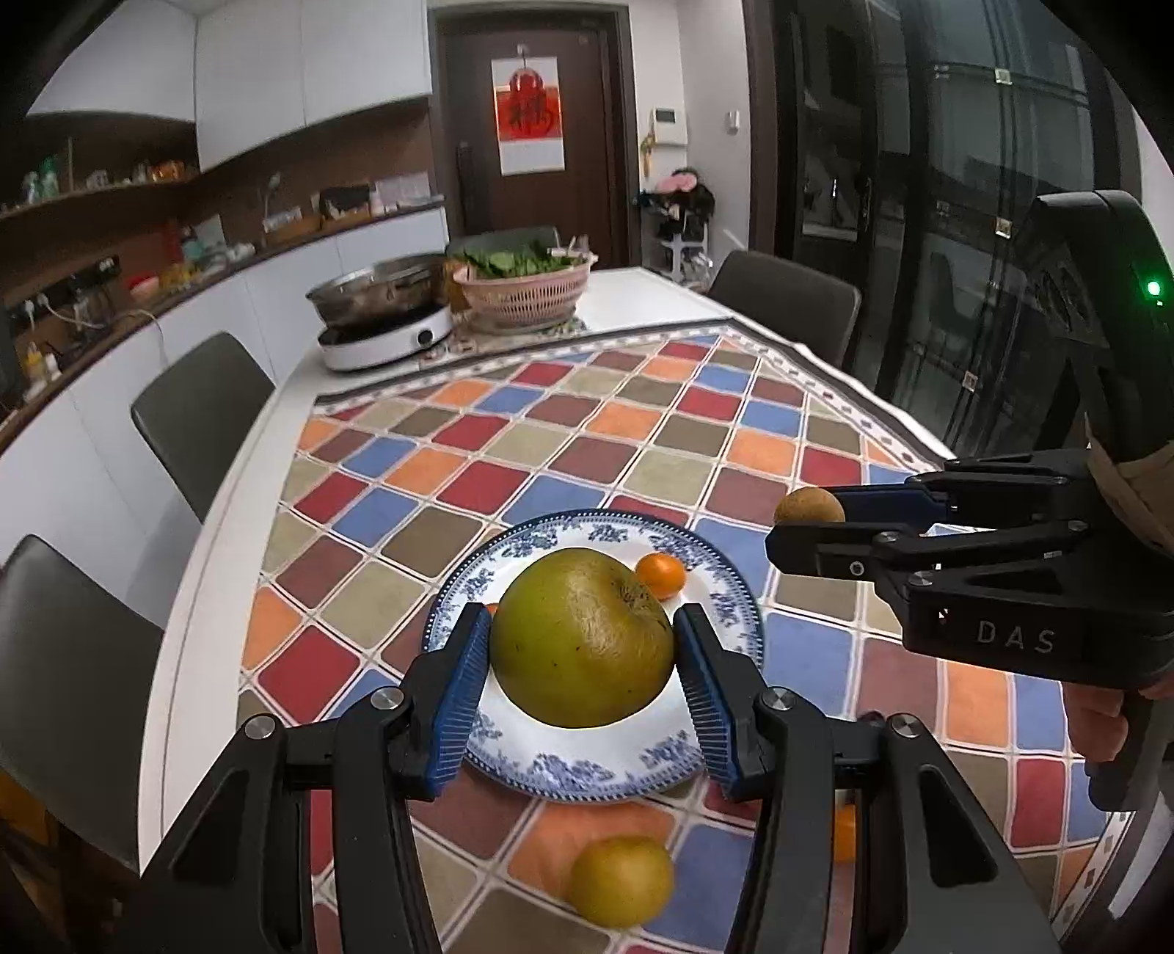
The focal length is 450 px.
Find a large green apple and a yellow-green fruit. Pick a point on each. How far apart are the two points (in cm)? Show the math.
Large green apple: at (582, 637), depth ≈ 9.6 cm
Yellow-green fruit: at (621, 880), depth ≈ 13.6 cm
Gap across the image ≈ 12.7 cm
Depth gap = 13.6 - 9.6 = 4.0 cm
Distance = √(gap across the image² + depth gap²) = √(12.7² + 4.0²) = 13.3 cm
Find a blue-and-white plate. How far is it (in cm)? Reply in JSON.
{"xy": [588, 763], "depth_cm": 21.0}
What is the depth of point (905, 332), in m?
1.135
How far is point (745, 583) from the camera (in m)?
0.287
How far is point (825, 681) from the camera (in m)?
0.240
